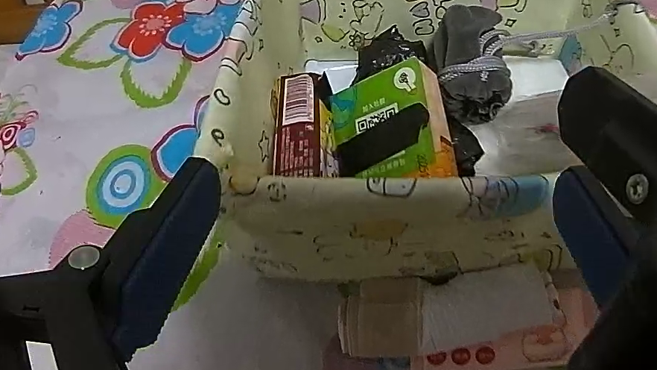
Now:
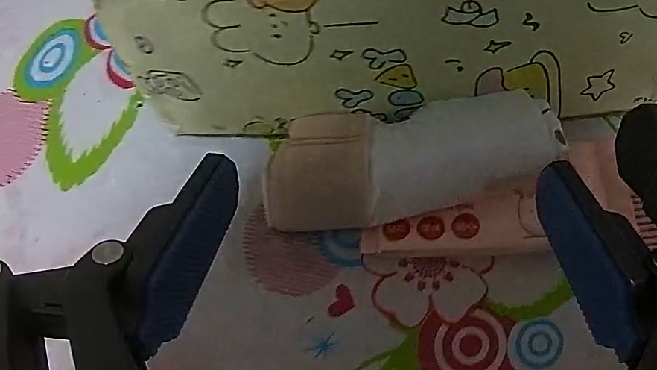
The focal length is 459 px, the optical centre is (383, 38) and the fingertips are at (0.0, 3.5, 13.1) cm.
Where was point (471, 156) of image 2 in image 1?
[494, 316]
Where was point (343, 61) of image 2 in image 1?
[408, 256]
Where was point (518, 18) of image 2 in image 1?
[537, 234]
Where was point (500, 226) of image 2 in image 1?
[509, 355]
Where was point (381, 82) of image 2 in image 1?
[432, 263]
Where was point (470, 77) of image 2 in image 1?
[497, 259]
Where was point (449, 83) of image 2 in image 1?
[481, 262]
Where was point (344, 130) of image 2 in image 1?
[403, 296]
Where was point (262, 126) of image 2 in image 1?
[335, 281]
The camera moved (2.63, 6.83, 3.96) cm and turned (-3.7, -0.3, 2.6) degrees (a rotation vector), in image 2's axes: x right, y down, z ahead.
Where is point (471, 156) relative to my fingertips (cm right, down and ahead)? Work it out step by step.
In image 1: (494, 316)
Lens distortion: too large to triangulate
Depth by eye ≈ 13.1 cm
Right of the camera ≈ 2.6 cm
Down from the camera ≈ 3.5 cm
From the fingertips = (right, down, depth) - fingertips = (2.6, 3.5, 13.1) - (0.0, 3.5, 13.1) = (2.6, 0.0, 0.0) cm
Would the fingertips close on that exact spot? maybe
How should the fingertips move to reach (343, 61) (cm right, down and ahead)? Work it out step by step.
In image 1: (408, 256)
Lens distortion: too large to triangulate
Depth by eye ≈ 13.2 cm
Right of the camera = (x - centre x) × depth / focal length = (343 - 383) × 13.2 / 459 = -1.2 cm
Down from the camera = (y - centre y) × depth / focal length = (61 - 38) × 13.2 / 459 = 0.7 cm
From the fingertips = (right, down, depth) - fingertips = (-1.2, 0.7, 13.2) - (0.0, 3.5, 13.1) = (-1.2, -2.8, 0.1) cm
Would the fingertips close on that exact spot? no
